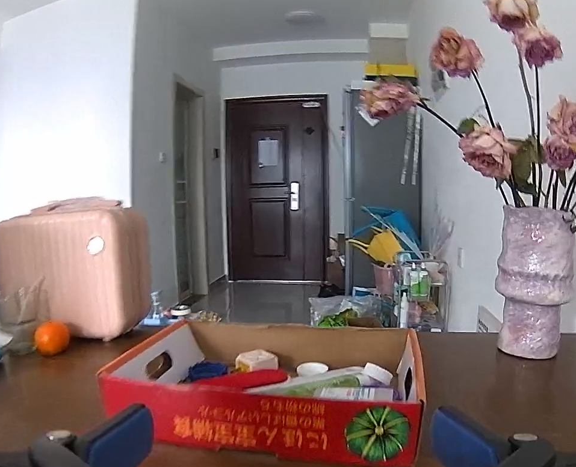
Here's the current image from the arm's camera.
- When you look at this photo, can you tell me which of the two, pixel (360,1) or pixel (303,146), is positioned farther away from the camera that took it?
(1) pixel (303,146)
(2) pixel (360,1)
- 1
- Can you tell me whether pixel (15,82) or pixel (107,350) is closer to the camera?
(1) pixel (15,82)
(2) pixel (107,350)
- 2
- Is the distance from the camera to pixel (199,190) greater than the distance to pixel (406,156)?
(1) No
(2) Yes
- 2
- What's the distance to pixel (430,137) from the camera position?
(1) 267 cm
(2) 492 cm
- 1
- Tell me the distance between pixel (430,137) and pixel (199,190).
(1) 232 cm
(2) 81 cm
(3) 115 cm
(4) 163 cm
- 1
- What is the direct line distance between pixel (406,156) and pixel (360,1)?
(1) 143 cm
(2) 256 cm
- 1
